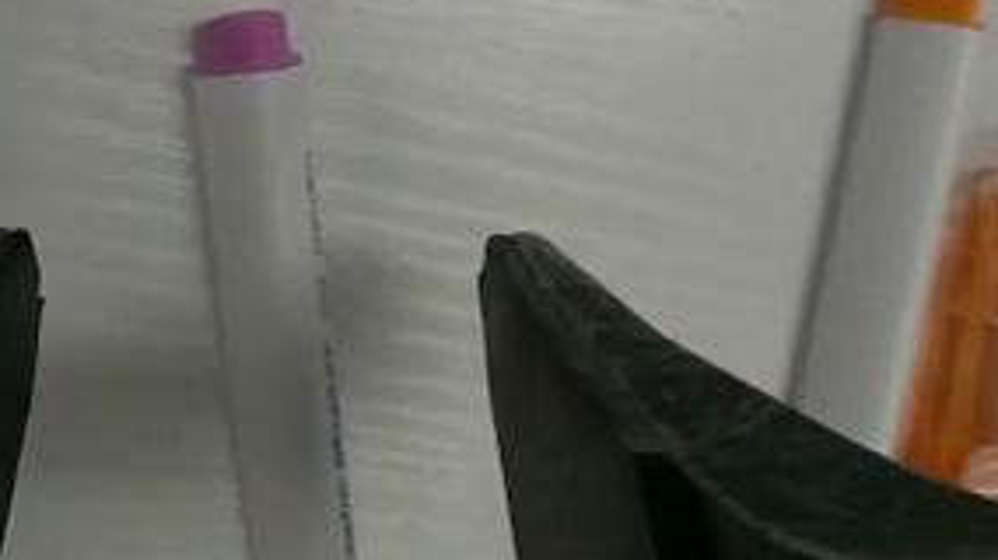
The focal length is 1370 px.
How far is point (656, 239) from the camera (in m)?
0.18
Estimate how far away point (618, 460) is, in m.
0.09
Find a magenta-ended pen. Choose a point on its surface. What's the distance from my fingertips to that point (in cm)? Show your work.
Where the fingertips would meet: at (253, 256), depth: about 14.9 cm
Magenta-ended pen: at (246, 85), depth: about 16.2 cm
Forward = object depth - fingertip depth = 16.2 - 14.9 = 1.3 cm
Right of the fingertips: about -0.1 cm
Down from the fingertips: about -1.9 cm
Straight-line distance = sqrt(forward^2 + right^2 + down^2) = sqrt(1.3^2 + (-0.1)^2 + (-1.9)^2) = 2.3 cm
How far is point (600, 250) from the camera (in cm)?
17.6
